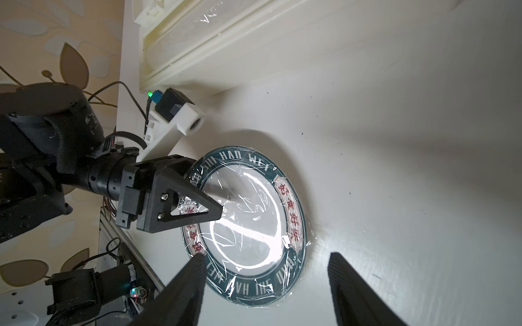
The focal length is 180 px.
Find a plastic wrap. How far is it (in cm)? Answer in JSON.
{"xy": [252, 245], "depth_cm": 22.8}
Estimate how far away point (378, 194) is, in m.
0.15
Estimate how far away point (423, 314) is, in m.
0.14
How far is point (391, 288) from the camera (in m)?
0.15
